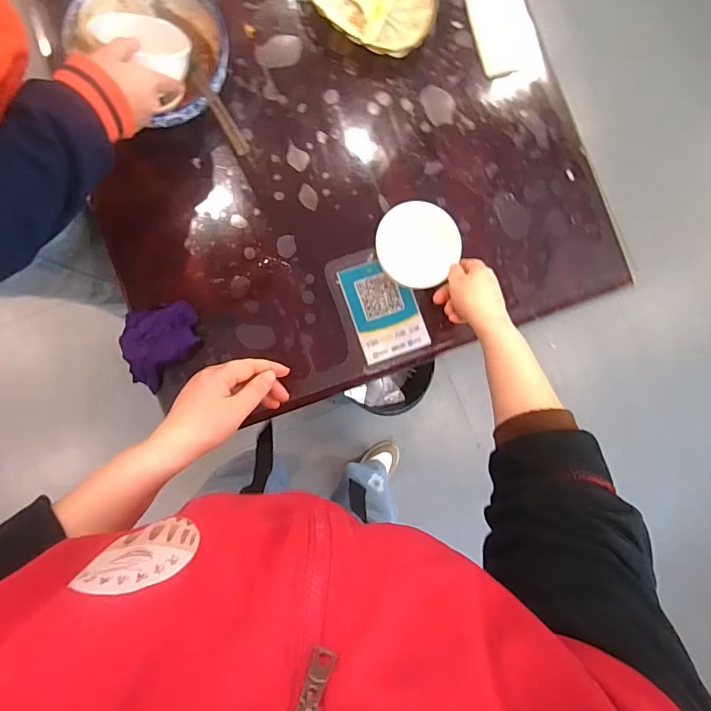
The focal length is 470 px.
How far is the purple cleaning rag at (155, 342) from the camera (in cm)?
59.5
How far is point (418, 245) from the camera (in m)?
0.586
